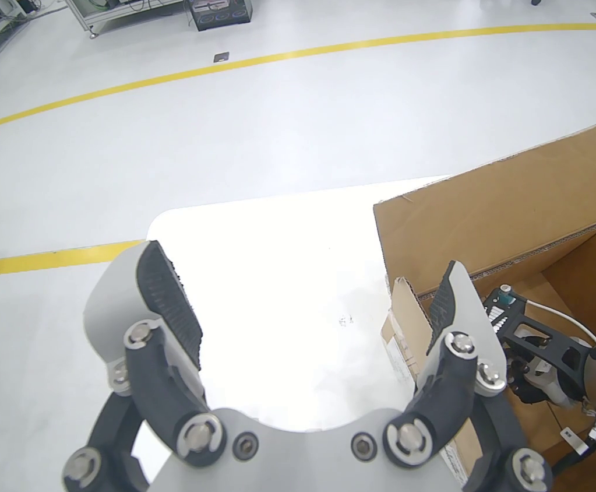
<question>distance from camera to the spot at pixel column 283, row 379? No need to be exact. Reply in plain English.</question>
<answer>The camera is 0.4 m from the spot at pixel column 283, row 379.</answer>
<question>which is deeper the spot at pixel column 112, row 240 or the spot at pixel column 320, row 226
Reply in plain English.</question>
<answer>The spot at pixel column 112, row 240 sits farther back.</answer>
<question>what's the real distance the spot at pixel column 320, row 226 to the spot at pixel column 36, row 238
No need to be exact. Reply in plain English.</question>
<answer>1.7 m or so.</answer>
